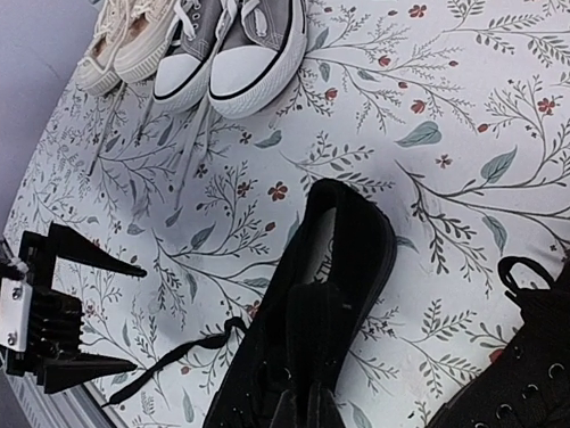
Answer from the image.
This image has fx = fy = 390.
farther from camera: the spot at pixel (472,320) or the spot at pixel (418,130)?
the spot at pixel (418,130)
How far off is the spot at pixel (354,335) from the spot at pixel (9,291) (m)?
about 0.224 meters
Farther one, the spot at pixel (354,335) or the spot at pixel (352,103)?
the spot at pixel (352,103)
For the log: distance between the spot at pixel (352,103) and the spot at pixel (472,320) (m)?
about 0.189 meters
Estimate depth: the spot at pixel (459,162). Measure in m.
about 0.245 meters
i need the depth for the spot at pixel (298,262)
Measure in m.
about 0.238 meters
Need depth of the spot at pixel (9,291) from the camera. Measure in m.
about 0.201 meters
